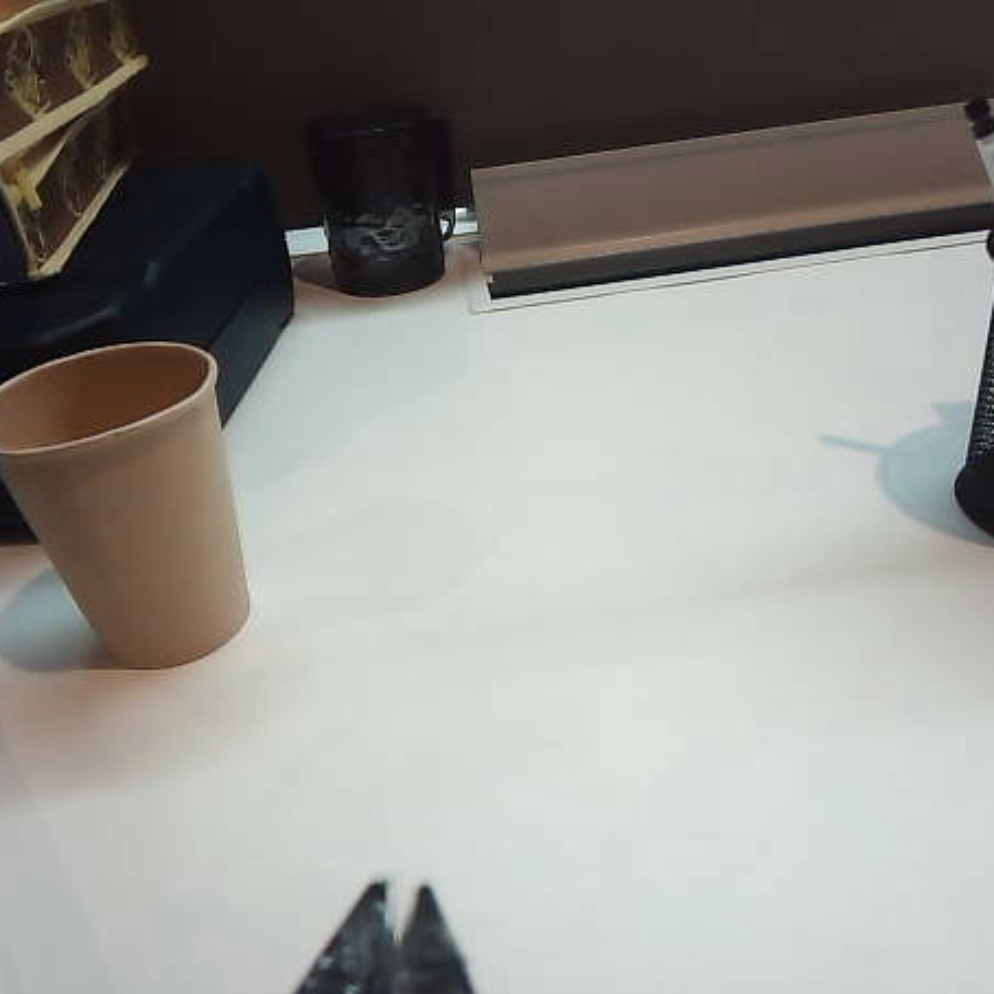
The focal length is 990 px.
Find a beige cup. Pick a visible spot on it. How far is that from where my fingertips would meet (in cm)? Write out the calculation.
Where the fingertips would meet: pixel (396, 926), depth ≈ 9.5 cm
Beige cup: pixel (103, 438), depth ≈ 28.9 cm
Forward = object depth − fingertip depth = 28.9 − 9.5 = 19.4 cm
Right of the fingertips ≈ -10.4 cm
Down from the fingertips ≈ -6.4 cm
Distance = √(forward² + right² + down²) = √(19.4² + (-10.4)² + (-6.4)²) = 22.9 cm
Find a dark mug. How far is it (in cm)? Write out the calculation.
Pixel: (379, 158)
Edges: (373, 107), (400, 291)
Apparent size = √((400 − 373)² + (291 − 107)²) = 186 px
Real size ≈ 11.4 cm
Distance = focal length × real size / apparent size = 990 × 11.4 / 186 = 60.7 cm
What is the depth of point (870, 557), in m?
0.35
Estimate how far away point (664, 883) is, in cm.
25.1
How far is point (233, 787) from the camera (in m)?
0.29
